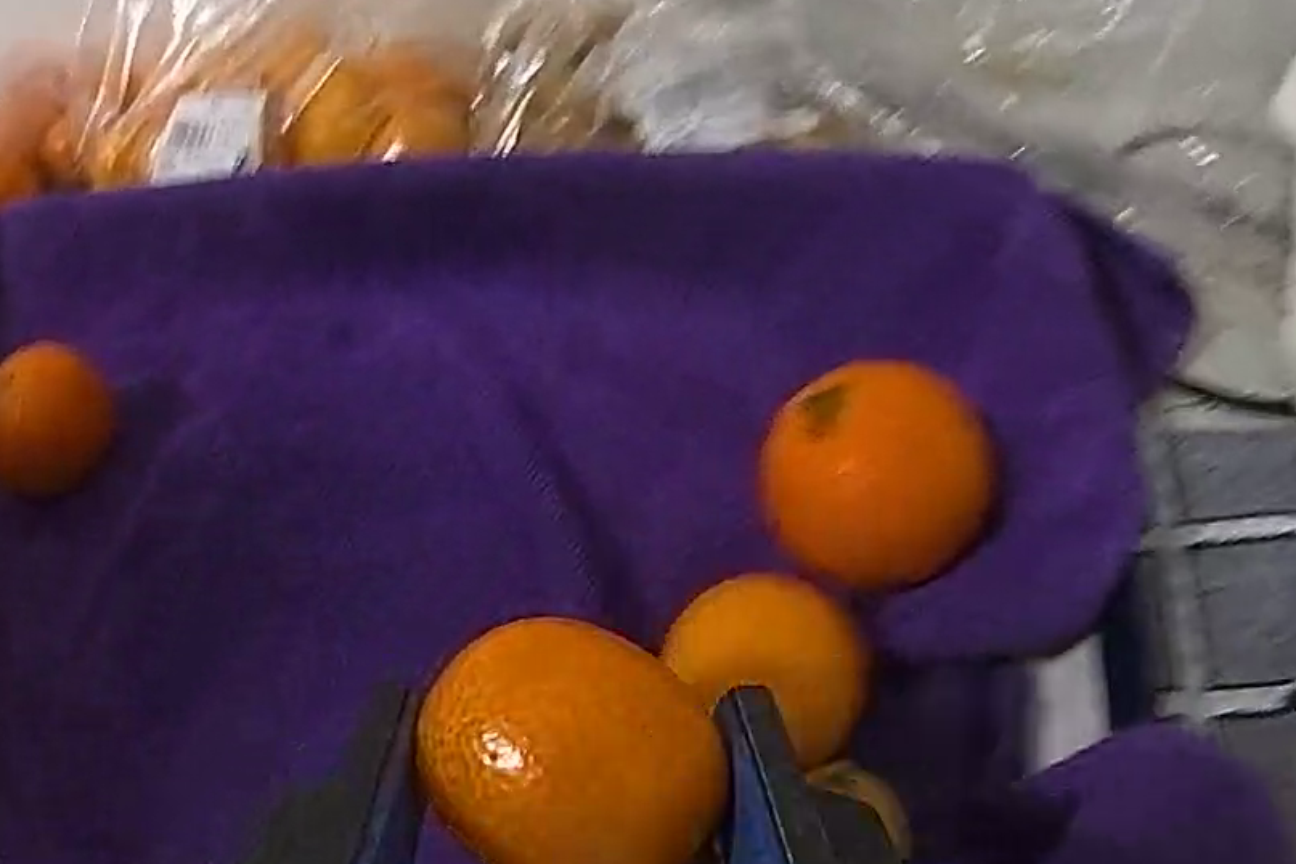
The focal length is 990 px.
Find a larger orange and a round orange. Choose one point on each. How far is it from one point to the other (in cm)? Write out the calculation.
Larger orange: pixel (570, 763), depth ≈ 10.0 cm
Round orange: pixel (874, 466), depth ≈ 16.4 cm
Difference in the image plane ≈ 6.1 cm
Depth difference = 16.4 - 10.0 = 6.4 cm
Straight-line distance = √(difference in the image plane² + depth difference²) = √(6.1² + 6.4²) = 8.8 cm
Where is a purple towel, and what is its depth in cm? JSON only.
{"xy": [437, 402], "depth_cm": 24.0}
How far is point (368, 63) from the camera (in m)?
0.332
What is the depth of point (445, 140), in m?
0.314
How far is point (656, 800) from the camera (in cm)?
10.1
